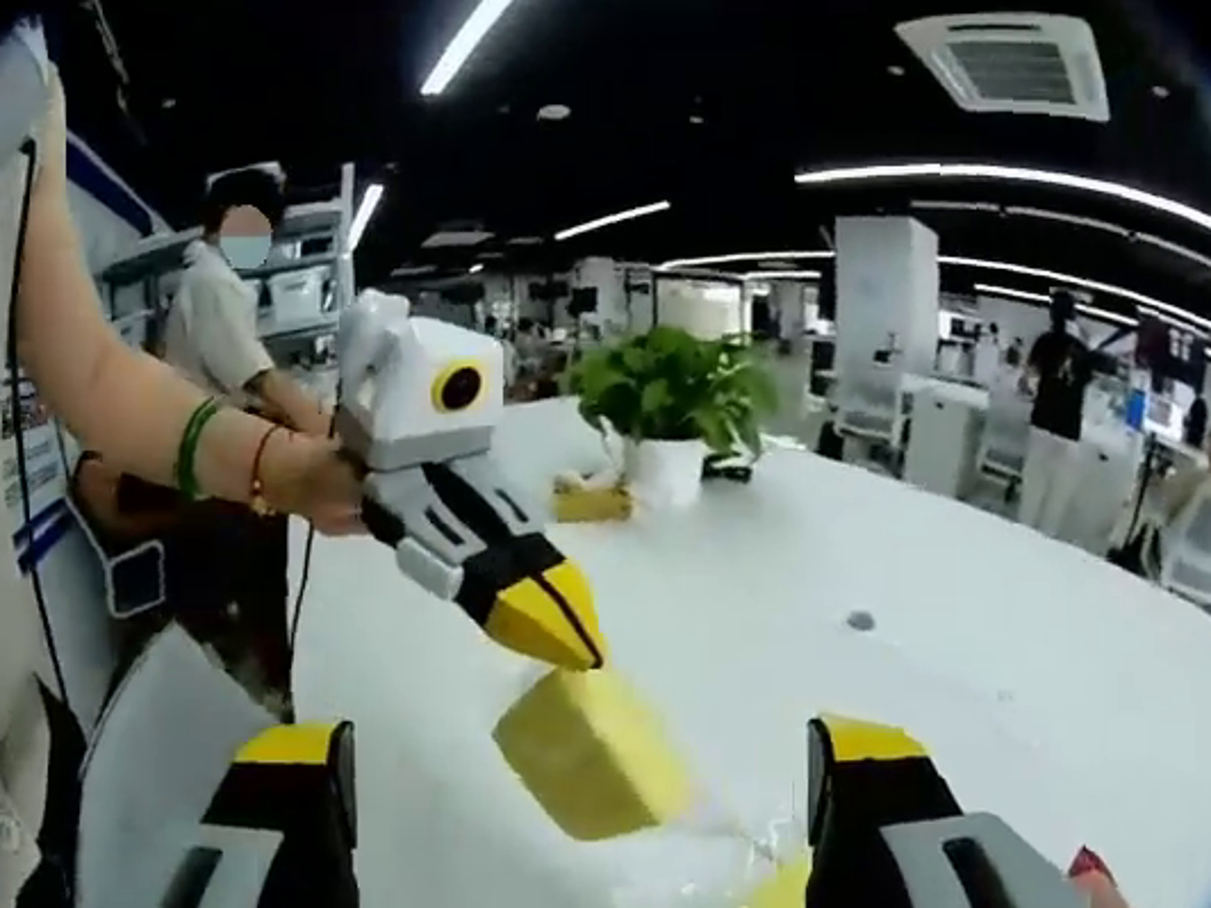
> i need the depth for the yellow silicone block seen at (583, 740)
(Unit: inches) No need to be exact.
~8 in
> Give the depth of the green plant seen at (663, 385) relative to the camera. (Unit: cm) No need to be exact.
~72 cm
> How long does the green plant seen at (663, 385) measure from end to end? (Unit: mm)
~368 mm
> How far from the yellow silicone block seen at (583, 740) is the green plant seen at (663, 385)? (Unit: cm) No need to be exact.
~62 cm
